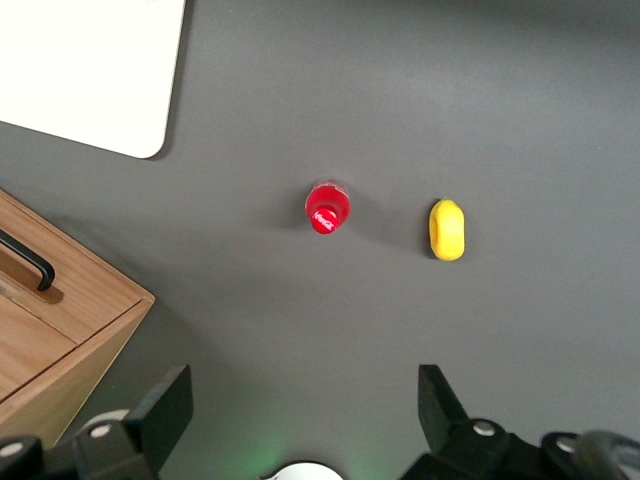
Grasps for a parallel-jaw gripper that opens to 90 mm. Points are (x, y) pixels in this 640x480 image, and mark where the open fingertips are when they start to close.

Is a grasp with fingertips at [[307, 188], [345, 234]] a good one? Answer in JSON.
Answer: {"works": true}

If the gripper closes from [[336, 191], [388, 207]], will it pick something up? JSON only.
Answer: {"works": false, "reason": "slips"}

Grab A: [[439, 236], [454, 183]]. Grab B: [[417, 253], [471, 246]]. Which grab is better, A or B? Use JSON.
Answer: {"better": "B", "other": "finger_hits_object"}

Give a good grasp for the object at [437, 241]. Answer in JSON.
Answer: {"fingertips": [[423, 229], [464, 227]]}

